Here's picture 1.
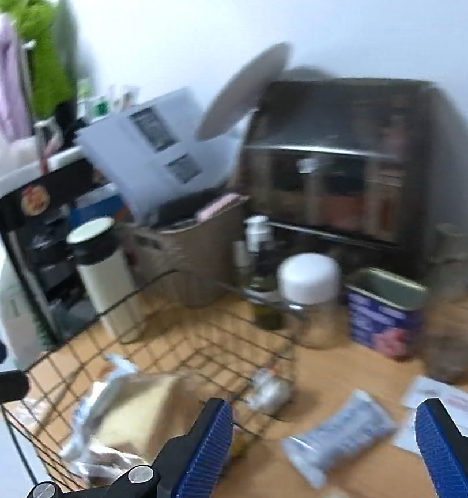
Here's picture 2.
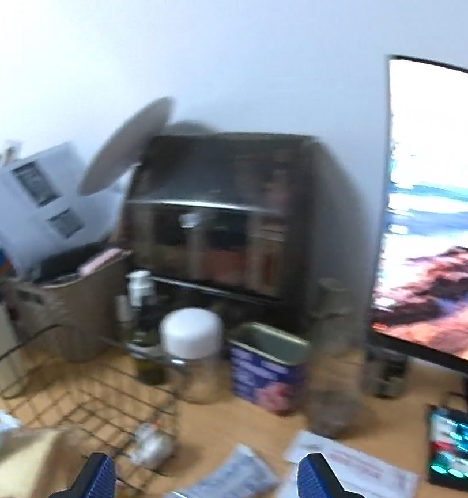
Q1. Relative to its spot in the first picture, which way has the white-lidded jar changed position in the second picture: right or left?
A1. Left.

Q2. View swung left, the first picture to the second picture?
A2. No.

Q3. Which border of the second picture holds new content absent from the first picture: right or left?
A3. Right.

